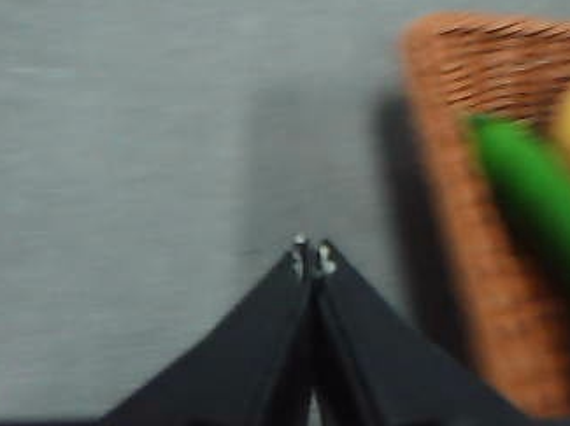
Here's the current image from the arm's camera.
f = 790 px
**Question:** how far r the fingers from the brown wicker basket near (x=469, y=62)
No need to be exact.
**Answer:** 239 mm

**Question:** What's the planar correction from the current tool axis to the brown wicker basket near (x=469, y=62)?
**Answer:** right by 70 mm, down by 35 mm

